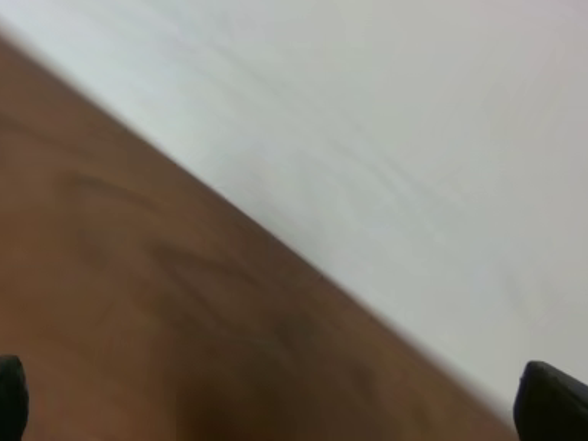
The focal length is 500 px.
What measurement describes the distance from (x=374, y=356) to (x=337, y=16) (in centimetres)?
33.1

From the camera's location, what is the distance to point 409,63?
37.6cm

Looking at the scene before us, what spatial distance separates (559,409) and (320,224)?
0.419 metres

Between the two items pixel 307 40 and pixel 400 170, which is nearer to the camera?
pixel 307 40

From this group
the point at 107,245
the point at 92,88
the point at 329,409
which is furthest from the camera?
the point at 92,88

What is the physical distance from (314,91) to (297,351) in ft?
0.781

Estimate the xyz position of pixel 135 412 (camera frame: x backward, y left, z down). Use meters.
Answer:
(-0.362, 0.117, 0.142)

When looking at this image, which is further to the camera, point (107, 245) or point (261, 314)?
point (261, 314)

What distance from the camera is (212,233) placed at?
0.493 m

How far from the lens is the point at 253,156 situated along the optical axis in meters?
0.476

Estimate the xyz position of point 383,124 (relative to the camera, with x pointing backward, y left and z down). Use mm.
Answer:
(-413, -73, -79)

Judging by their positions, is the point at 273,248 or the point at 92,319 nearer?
the point at 92,319

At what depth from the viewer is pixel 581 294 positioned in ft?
1.500

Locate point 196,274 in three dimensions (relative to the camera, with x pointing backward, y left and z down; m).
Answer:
(-0.458, 0.090, 0.050)

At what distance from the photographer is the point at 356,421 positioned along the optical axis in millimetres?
462

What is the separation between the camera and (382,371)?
0.514m

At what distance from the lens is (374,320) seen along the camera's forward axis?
0.547 meters

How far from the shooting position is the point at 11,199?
39.9 cm

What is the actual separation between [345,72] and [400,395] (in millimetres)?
322

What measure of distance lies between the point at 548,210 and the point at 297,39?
247 millimetres

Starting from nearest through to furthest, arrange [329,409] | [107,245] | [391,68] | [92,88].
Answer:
[391,68] → [107,245] → [329,409] → [92,88]

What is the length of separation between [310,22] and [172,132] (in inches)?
7.22

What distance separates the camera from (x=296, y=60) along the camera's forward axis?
15.76 inches
